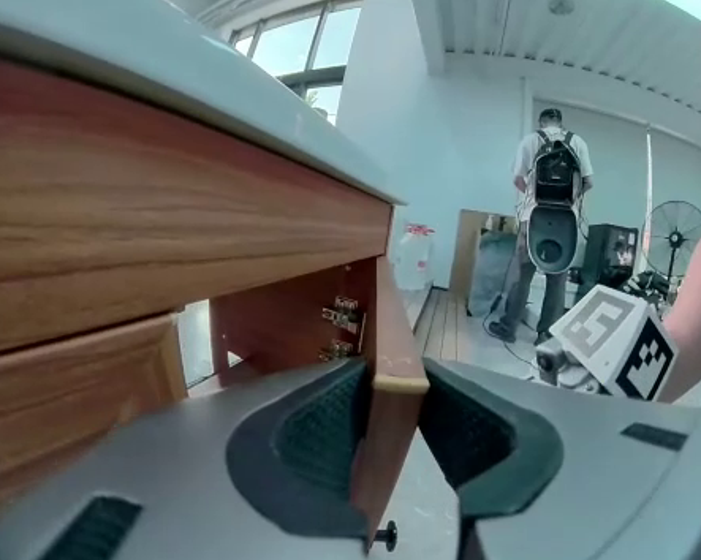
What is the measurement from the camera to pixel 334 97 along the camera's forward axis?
9.491 ft

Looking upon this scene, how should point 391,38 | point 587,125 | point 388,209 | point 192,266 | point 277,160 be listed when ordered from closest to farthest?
point 192,266 → point 277,160 → point 388,209 → point 587,125 → point 391,38

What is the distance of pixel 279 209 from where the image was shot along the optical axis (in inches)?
5.20

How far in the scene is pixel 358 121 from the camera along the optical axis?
99.52 inches

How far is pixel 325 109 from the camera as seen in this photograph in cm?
297.5

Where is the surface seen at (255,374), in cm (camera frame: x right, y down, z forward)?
(-17.4, 17.3, 42.7)

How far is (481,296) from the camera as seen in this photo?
1.947 meters

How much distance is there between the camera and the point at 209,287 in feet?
0.337

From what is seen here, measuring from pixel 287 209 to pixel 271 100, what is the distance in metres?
0.065

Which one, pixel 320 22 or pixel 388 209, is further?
pixel 320 22

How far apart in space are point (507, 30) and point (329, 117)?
100.18 inches

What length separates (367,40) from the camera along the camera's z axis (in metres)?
2.204

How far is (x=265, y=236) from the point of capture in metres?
0.129

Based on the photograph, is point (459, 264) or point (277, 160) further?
point (459, 264)

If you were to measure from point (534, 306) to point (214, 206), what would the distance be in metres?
2.547

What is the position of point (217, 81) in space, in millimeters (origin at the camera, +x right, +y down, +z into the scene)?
(-49, -65, 61)

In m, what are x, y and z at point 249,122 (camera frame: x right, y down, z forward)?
(-0.042, -0.060, 0.079)

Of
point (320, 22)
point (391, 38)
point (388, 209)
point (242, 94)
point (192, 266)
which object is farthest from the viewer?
point (320, 22)

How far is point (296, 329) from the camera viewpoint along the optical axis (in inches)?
16.84

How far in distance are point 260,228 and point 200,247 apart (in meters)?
0.036

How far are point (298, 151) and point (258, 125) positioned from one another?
0.032m

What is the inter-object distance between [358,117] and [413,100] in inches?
28.21

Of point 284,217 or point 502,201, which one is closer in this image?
point 284,217
